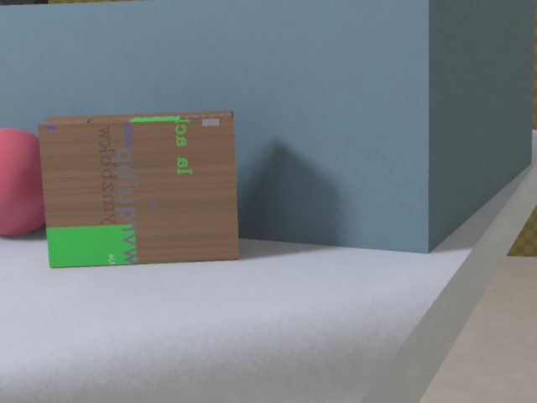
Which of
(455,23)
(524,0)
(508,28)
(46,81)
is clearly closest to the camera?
(455,23)

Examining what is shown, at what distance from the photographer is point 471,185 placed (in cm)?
51.6

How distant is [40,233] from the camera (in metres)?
0.513

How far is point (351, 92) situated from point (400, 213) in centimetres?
6.1

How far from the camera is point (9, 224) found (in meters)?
0.492

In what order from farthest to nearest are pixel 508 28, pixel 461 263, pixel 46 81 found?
pixel 508 28
pixel 46 81
pixel 461 263

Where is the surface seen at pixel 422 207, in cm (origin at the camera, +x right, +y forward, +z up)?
(7.1, 44.4, -0.3)

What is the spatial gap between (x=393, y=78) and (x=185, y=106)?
0.363 feet

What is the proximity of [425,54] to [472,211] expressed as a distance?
0.410 ft

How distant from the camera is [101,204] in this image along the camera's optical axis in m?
0.438

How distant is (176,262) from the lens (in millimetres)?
445

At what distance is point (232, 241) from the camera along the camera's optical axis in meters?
0.444

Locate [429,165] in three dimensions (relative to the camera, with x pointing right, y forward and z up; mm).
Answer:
(74, 439, 16)

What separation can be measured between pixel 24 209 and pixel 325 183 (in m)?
0.154

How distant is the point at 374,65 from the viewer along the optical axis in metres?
0.440

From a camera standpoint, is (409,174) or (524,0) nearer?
(409,174)

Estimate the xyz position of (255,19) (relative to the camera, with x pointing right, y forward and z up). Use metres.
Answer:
(-0.006, 0.461, 0.087)

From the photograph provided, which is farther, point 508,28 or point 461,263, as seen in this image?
point 508,28

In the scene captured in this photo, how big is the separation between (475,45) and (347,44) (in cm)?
9.6

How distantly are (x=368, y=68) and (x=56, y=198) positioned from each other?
0.155 meters

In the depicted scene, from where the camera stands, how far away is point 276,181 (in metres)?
0.473

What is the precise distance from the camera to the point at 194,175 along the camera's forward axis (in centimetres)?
43.7

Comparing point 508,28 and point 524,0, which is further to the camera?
point 524,0
